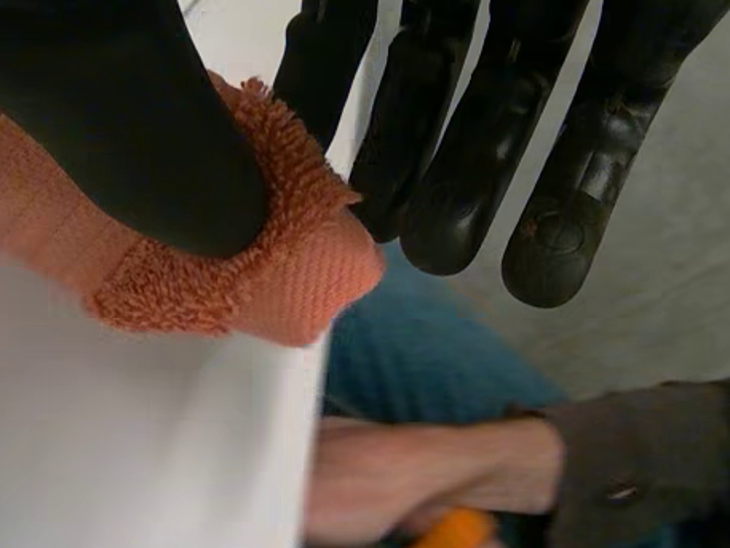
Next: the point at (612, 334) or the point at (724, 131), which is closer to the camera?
The point at (724, 131)
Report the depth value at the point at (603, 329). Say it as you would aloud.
One hundred twelve centimetres
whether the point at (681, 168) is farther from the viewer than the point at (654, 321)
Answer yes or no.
No
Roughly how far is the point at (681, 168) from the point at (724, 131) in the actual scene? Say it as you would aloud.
Seven centimetres
